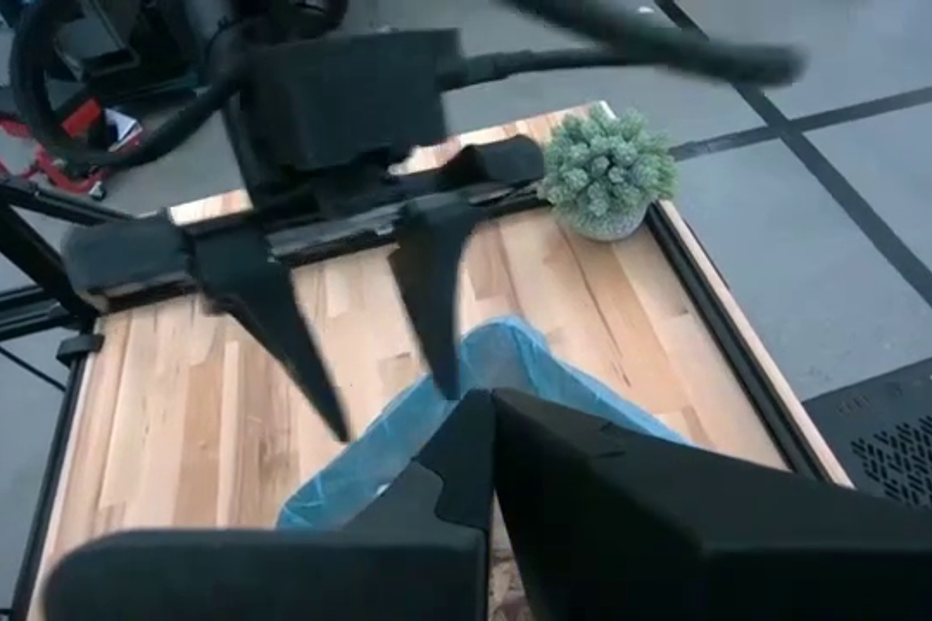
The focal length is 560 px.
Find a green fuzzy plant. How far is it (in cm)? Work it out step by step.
Pixel: (611, 171)
Edge pixels: (558, 216), (646, 129)
Size in the image = sqrt((646 - 558)^2 + (216 - 129)^2) = 124 px
Actual size ≈ 12.9 cm
Depth = focal length * actual size / size in the image = 560 * 12.9 / 124 = 58.3 cm
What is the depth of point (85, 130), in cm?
206.1
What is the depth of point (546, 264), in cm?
68.1
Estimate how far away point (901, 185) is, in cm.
162.0
